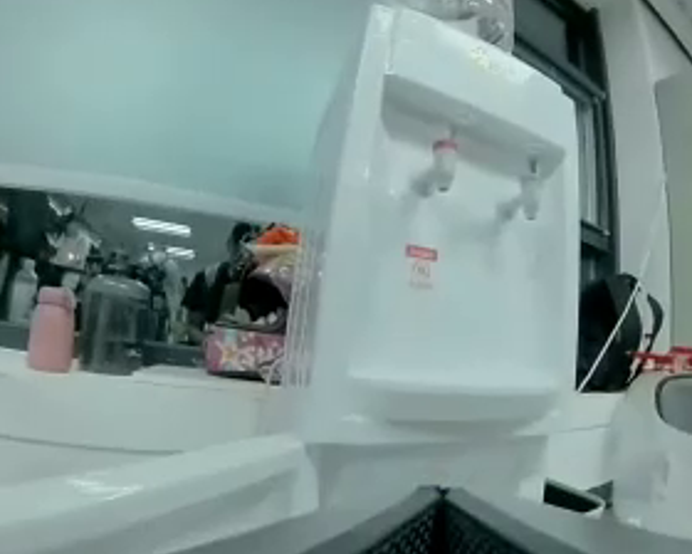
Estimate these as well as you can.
The z-distance from the camera to pixel x=142, y=21 is 92 centimetres.
Relative to the camera, pixel x=198, y=117 sits at a depth of 97 centimetres.
For pixel x=114, y=211 versus pixel x=302, y=72, closer to the camera is pixel x=114, y=211.
In this image, the depth of pixel x=379, y=332 is roughly 34 centimetres.
